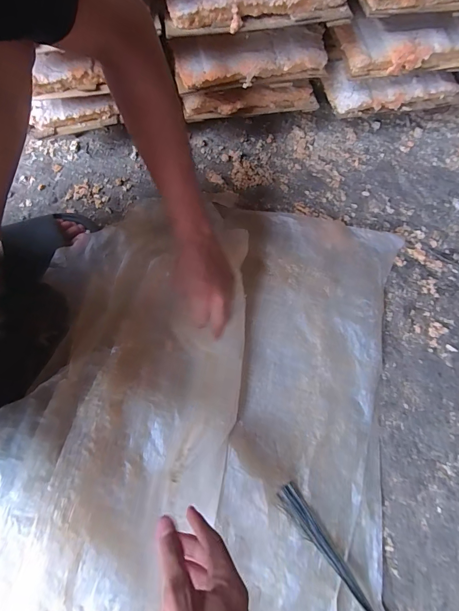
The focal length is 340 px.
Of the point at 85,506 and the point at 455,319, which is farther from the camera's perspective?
the point at 455,319

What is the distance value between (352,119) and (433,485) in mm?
589

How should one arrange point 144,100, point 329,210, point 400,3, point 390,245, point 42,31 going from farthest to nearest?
1. point 329,210
2. point 390,245
3. point 400,3
4. point 144,100
5. point 42,31

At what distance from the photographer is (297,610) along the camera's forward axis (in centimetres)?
45.4

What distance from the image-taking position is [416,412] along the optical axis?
51.7cm

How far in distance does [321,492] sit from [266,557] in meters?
0.093

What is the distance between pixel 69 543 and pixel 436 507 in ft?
1.415

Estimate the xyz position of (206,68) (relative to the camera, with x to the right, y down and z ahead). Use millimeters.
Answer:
(-31, -333, 411)

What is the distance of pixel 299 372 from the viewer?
502 mm

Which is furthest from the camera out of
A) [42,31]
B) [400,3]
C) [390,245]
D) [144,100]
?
[390,245]

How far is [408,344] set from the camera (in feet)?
1.753

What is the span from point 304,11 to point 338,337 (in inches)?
16.86

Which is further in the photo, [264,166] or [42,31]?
[264,166]

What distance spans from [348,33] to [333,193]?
0.801ft

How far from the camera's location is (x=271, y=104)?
0.514 meters

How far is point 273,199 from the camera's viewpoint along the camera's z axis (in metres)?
0.573

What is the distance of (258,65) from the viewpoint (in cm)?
41.4

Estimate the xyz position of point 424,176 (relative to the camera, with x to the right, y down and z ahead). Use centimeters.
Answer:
(34.3, -23.8, 59.1)

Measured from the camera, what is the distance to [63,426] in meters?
0.430

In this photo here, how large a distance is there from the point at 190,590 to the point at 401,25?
2.263 ft

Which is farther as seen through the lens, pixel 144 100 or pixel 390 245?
pixel 390 245

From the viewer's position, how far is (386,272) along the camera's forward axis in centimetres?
52.2

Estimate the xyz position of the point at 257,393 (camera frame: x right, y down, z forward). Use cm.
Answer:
(3.4, 10.7, 49.8)
